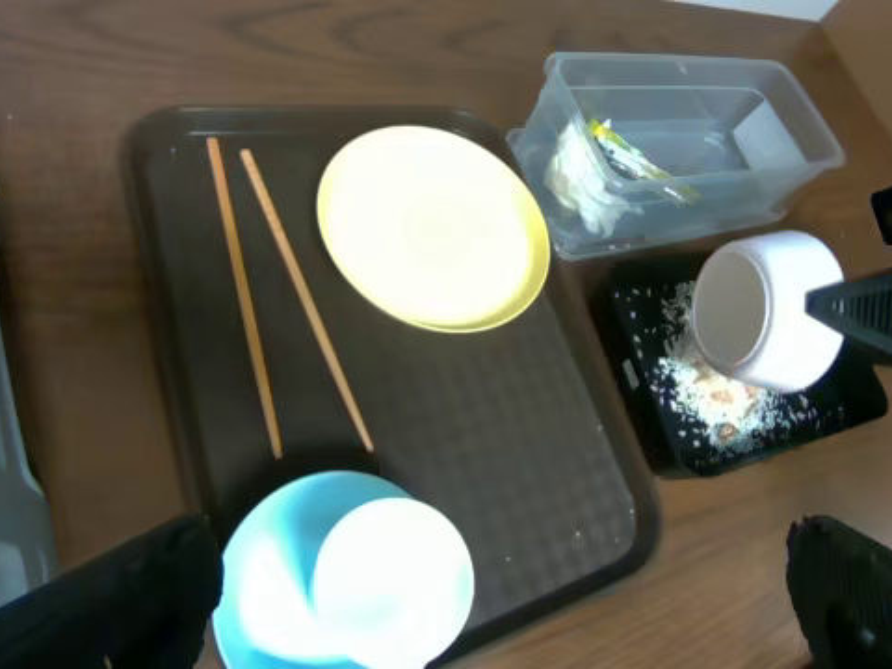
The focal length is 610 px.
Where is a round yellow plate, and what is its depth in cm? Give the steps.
Position in the image: (432, 223)
Edges: (323, 174), (541, 283)
Apparent size = √((541 − 323)² + (283 − 174)²) = 244 px
True size ≈ 18.5 cm
Distance = focal length × true size / apparent size = 610 × 18.5 / 244 = 46.2 cm
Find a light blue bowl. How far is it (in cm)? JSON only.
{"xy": [262, 619], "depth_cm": 32.6}
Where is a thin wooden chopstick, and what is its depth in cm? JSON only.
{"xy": [246, 155], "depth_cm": 44.1}
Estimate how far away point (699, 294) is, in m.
0.451
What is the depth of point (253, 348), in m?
0.387
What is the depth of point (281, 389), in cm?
38.4
